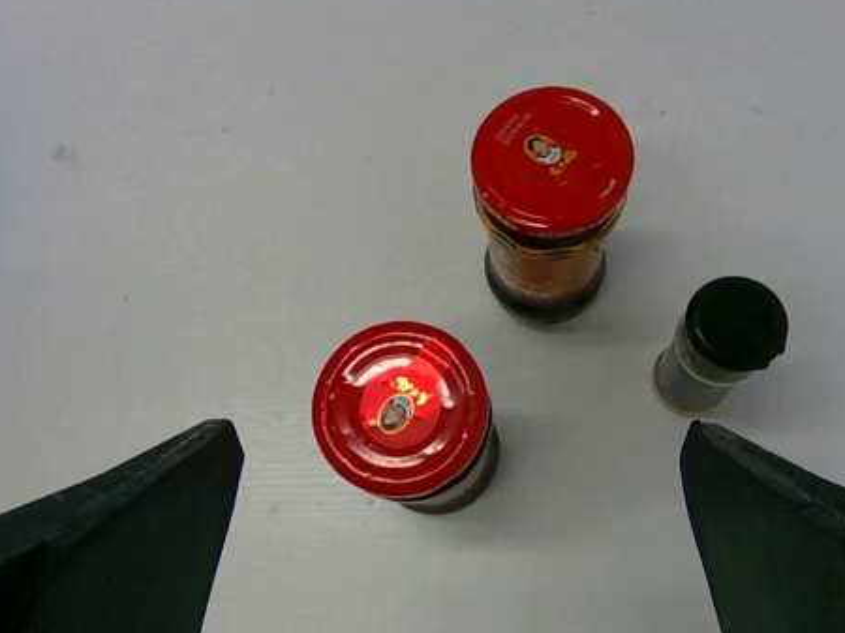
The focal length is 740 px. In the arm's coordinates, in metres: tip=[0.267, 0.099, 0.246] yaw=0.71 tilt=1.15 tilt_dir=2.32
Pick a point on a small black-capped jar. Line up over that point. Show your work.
Small black-capped jar: at (731, 335)
Spot straight below the gripper: (503, 512)
Error right in the picture ≈ 0.096 m
Error up in the picture ≈ 0.063 m
Picture right, in the arm's axes = (cos(yaw), sin(yaw)) = (cos(0.71), sin(0.71)) = (0.758, 0.652)
Picture up, in the arm's axes = (-sin(yaw), cos(yaw)) = (-0.652, 0.758)
Move = error right * picture right + error up * picture up = 0.096 * (0.758, 0.652) + 0.063 * (-0.652, 0.758) = (0.032, 0.110) m
Goal = tip + move = (0.267, 0.099) + (0.032, 0.110) = (0.299, 0.209) m
Length of the move = sqrt(0.032^2 + 0.110^2) = 0.115 m
Already lined up (within 0.02 m)? 0.115 >= 0.02, so no
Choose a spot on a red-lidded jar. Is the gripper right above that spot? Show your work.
Red-lidded jar: at (400, 402)
Spot straight below the gripper: (503, 512)
Error right in the picture ≈ -0.032 m
Error up in the picture ≈ 0.032 m
Picture right, in the arm's axes = (cos(yaw), sin(yaw)) = (cos(0.71), sin(0.71)) = (0.758, 0.652)
Picture up, in the arm's axes = (-sin(yaw), cos(yaw)) = (-0.652, 0.758)
Move = error right * picture right + error up * picture up = -0.032 * (0.758, 0.652) + 0.032 * (-0.652, 0.758) = (-0.045, 0.003) m
Goal = tip + move = (0.267, 0.099) + (-0.045, 0.003) = (0.222, 0.102) m
Length of the move = sqrt((-0.045)^2 + 0.003^2) = 0.045 m
Lined up (within 0.02 m)? 0.045 >= 0.02, so no
